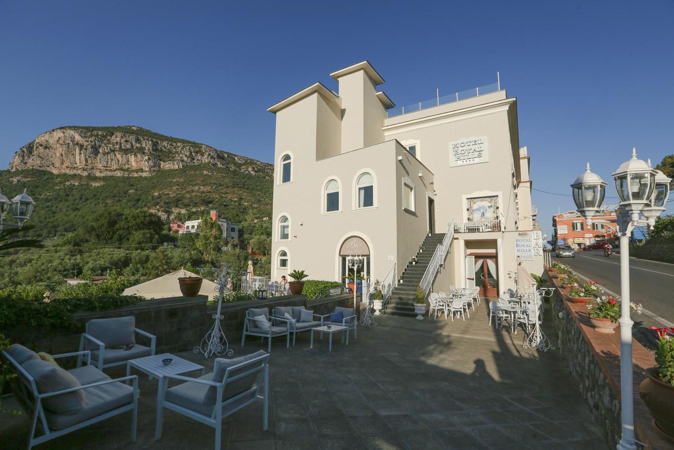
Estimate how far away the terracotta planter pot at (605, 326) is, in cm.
383.4
